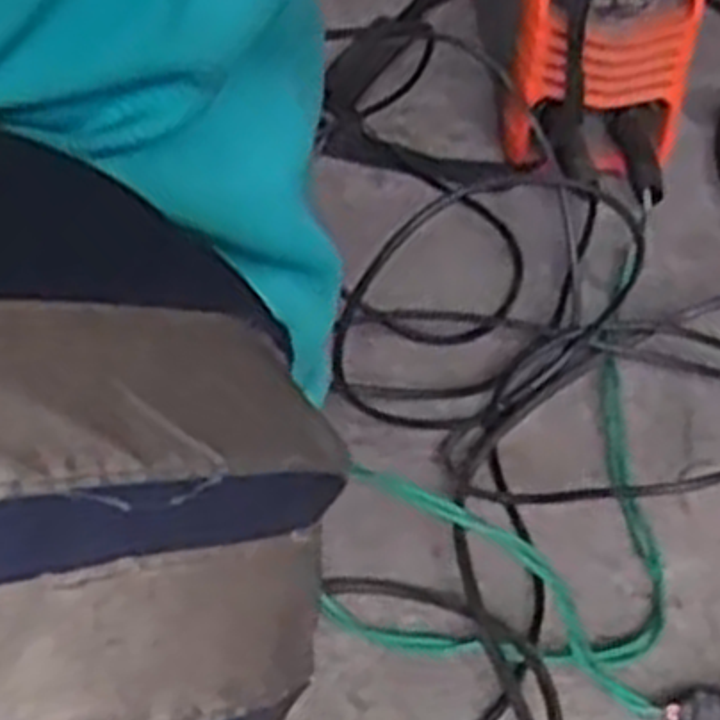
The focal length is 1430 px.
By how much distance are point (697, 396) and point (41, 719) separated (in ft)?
1.994

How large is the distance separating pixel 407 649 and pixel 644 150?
0.385m

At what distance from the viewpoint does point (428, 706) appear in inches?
23.82

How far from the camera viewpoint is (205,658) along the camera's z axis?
0.632 feet

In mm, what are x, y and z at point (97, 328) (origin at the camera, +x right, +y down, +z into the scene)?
(-35, -4, 188)

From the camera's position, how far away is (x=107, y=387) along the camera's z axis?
0.185 m

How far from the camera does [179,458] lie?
0.626ft

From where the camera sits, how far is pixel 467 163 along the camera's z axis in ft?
2.974

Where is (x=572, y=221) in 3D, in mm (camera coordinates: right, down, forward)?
(123, -80, 827)

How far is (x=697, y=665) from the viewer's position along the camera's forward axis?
2.079 ft

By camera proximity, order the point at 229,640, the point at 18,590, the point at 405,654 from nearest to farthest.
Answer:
the point at 18,590, the point at 229,640, the point at 405,654

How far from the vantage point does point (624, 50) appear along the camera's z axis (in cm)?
84.8

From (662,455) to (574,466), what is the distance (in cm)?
5.1

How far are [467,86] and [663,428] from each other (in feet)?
0.961

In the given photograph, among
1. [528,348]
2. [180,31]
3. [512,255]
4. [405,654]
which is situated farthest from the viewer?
[512,255]

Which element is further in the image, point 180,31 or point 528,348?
point 528,348

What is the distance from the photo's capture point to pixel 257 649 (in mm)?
202

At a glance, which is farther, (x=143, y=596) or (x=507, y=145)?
(x=507, y=145)

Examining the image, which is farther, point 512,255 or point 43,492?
point 512,255

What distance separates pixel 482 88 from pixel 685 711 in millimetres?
464

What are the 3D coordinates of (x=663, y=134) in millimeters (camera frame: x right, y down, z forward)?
(183, -136, 862)

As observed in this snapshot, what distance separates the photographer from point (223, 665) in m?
0.195
